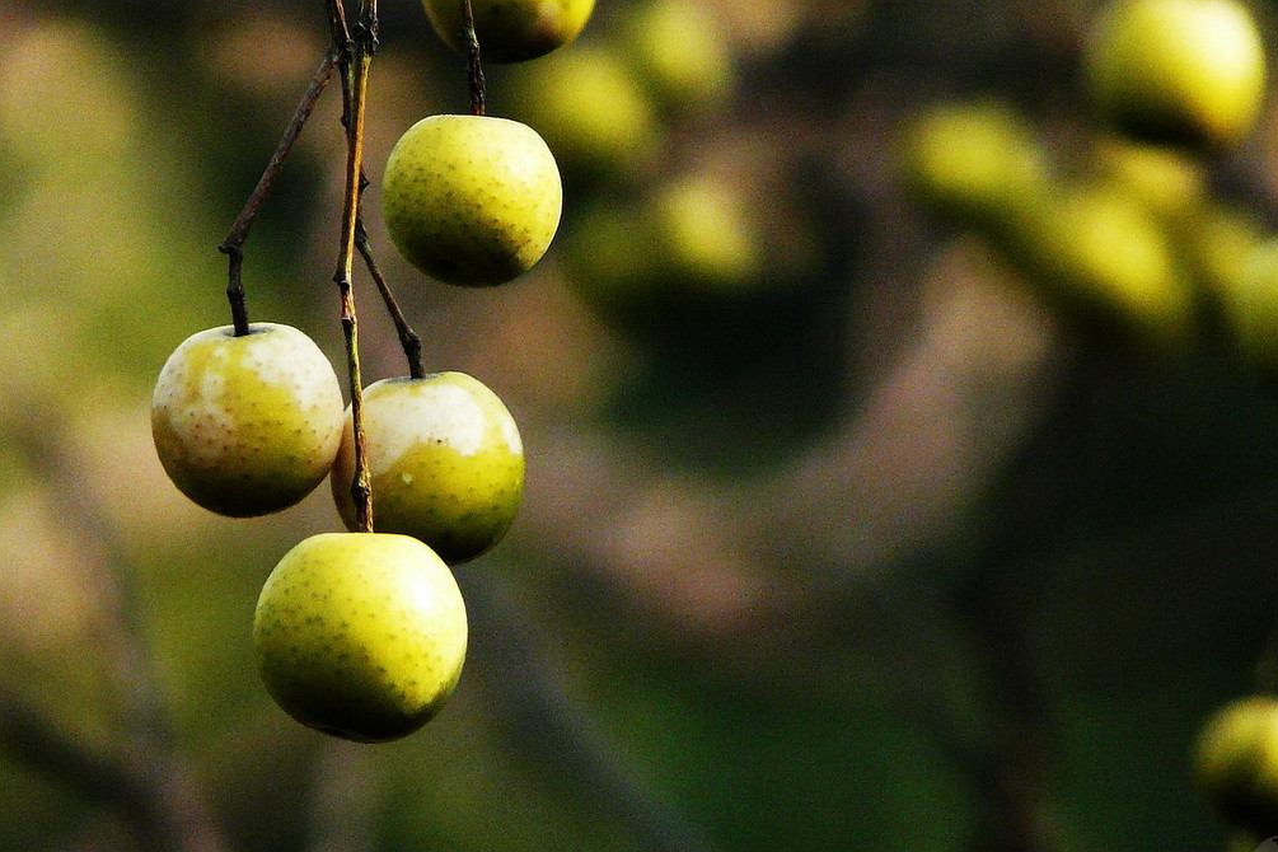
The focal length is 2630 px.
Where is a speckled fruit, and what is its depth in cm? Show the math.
Pixel: (360, 633)
Opposite edges: (262, 589), (458, 680)
Apparent size = √((458 − 262)² + (680 − 589)²) = 216 px
True size ≈ 1.4 cm
Depth = focal length × true size / apparent size = 2630 × 1.4 / 216 = 17.0 cm
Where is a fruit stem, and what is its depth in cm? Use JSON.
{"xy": [349, 258], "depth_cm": 17.4}
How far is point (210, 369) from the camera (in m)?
0.179
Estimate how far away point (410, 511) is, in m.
0.182
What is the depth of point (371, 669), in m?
0.173
